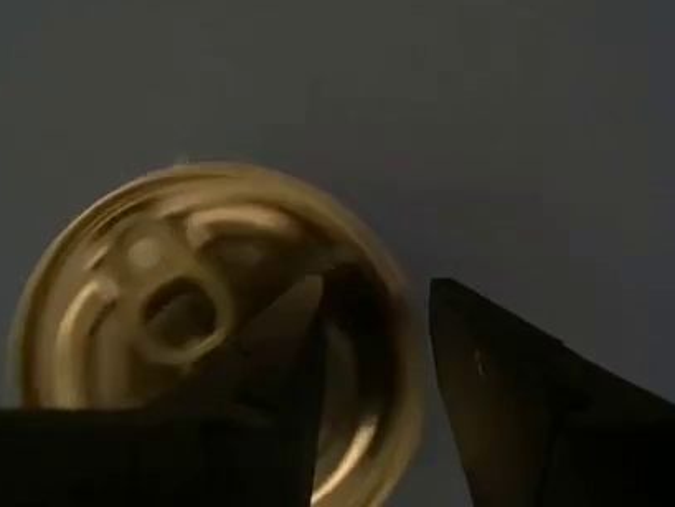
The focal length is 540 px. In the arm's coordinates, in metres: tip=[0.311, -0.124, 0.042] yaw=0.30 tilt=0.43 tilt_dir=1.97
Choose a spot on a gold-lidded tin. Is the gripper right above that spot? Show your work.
Gold-lidded tin: pixel (192, 324)
Spot straight below the gripper: (383, 304)
Error right in the picture ≈ -0.041 m
Error up in the picture ≈ -0.004 m
Picture right, in the arm's axes = (cos(yaw), sin(yaw)) = (cos(0.30), sin(0.30)) = (0.955, 0.296)
Picture up, in the arm's axes = (-sin(yaw), cos(yaw)) = (-0.296, 0.955)
Move = error right * picture right + error up * picture up = -0.041 * (0.955, 0.296) + (-0.004) * (-0.296, 0.955) = (-0.038, -0.016) m
Goal = tip + move = (0.311, -0.124) + (-0.038, -0.016) = (0.273, -0.140) m
Length of the move = sqrt((-0.038)^2 + (-0.016)^2) = 0.041 m
Lined up (within 0.02 m)? 0.041 >= 0.02, so no
